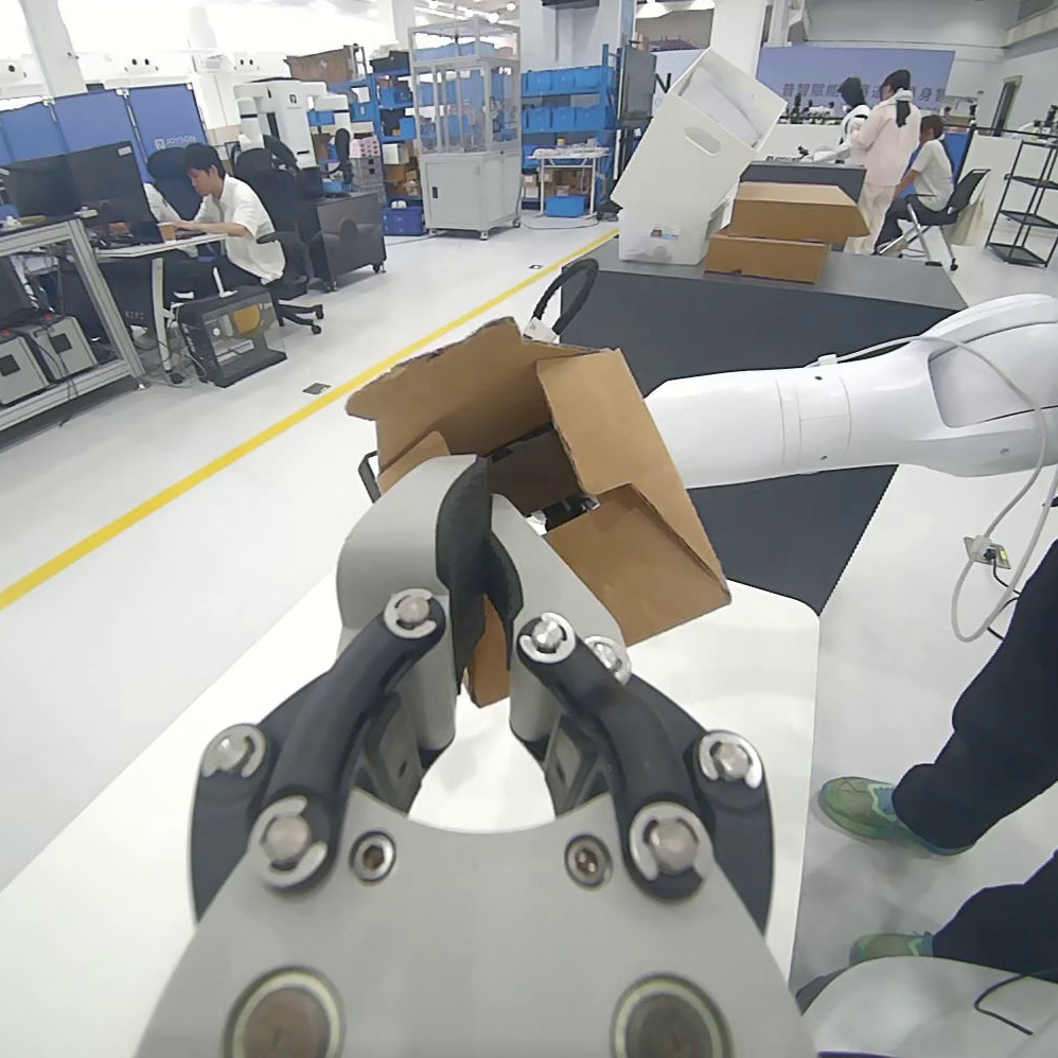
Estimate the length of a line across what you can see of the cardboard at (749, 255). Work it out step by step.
Physical span ≈ 21.3 cm
Edges: (706, 251), (824, 263)
Apparent span = sqrt((824 - 706)^2 + (263 - 251)^2) = 119 px
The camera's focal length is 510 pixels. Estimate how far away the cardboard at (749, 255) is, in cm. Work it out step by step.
Depth = focal length * physical span / apparent span = 510 * 21.3 / 119 = 91.3 cm
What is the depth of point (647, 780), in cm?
6.8
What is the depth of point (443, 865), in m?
0.061
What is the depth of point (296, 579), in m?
1.630
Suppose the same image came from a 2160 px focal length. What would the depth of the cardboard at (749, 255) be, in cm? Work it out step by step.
Depth = focal length * physical span / apparent span = 2160 * 21.3 / 119 = 386.6 cm
